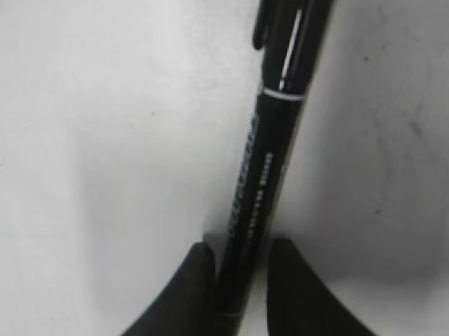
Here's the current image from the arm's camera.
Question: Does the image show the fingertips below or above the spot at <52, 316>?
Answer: Above.

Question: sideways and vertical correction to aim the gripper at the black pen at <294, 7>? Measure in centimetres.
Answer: Right by 1.0cm and up by 6.8cm.

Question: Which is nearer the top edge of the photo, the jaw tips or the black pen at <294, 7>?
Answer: The black pen at <294, 7>.

